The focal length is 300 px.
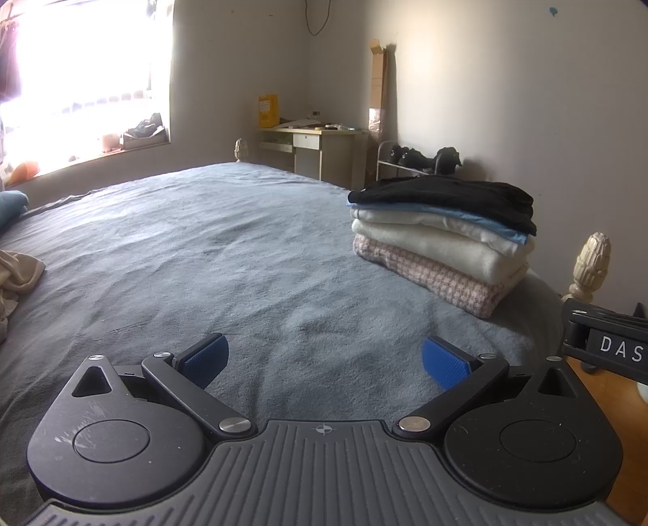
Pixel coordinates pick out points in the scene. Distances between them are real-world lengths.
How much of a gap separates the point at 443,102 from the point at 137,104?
2.514 m

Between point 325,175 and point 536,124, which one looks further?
point 325,175

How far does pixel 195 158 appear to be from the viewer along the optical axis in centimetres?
204.2

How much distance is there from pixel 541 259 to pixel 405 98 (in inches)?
50.77

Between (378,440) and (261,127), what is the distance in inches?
95.81

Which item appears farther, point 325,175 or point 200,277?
point 325,175

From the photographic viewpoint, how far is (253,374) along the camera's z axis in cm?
31.8

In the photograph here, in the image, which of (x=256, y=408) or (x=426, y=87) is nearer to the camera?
(x=256, y=408)

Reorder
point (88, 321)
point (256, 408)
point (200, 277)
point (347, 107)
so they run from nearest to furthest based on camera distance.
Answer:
point (256, 408) → point (88, 321) → point (200, 277) → point (347, 107)

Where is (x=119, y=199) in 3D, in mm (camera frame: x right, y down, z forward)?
(-819, -268, 985)

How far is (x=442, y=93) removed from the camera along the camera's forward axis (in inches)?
58.86

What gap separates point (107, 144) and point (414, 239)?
2.504 m

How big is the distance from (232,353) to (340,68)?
2.342m

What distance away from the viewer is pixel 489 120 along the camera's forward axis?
1.347 meters

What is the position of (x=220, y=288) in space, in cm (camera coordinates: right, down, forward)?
(-16.8, 3.5, 46.9)

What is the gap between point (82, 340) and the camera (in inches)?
12.86

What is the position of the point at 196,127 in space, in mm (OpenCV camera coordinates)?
(-959, -1040, 1950)

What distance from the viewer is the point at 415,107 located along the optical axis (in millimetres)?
1673

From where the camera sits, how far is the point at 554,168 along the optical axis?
116.4cm

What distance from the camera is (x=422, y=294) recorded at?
1.513ft

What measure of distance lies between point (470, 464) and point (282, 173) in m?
1.442

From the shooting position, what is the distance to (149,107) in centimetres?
214.8

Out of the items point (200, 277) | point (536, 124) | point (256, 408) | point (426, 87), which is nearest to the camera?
point (256, 408)
